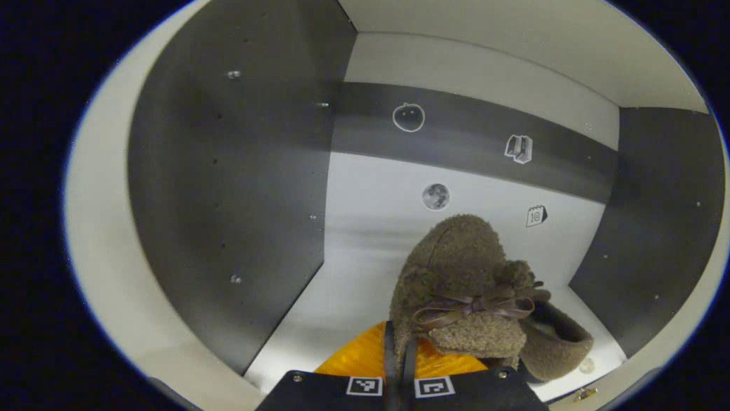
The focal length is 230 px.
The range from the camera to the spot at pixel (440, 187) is 33 cm.
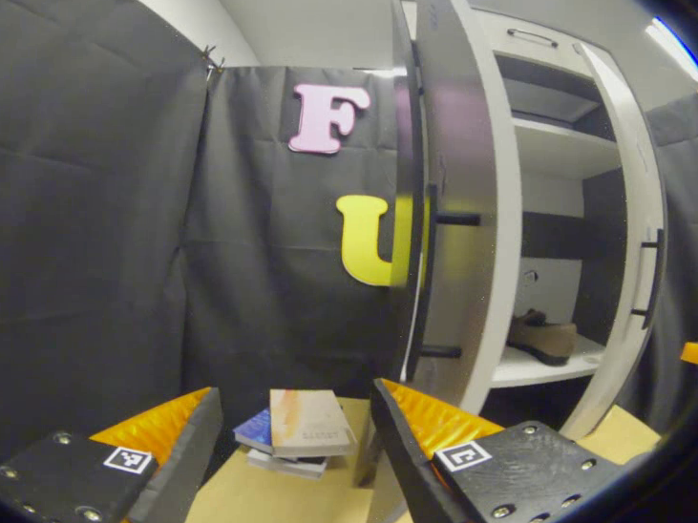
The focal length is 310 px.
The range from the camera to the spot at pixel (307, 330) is 101 cm.
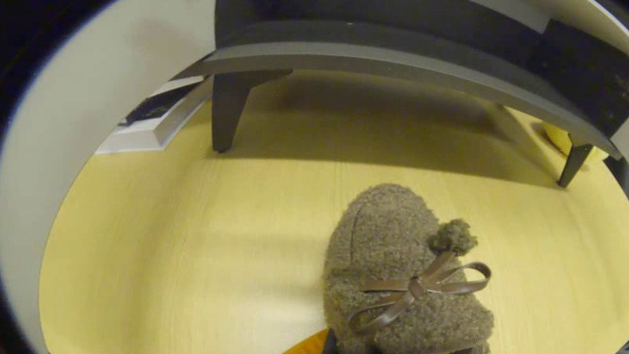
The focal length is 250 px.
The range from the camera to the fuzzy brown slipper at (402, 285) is 9 cm.
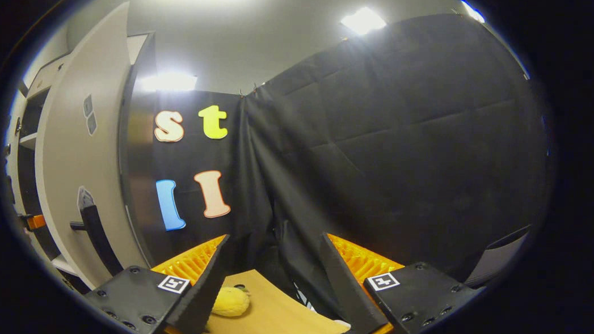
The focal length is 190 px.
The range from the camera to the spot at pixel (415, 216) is 52 cm.
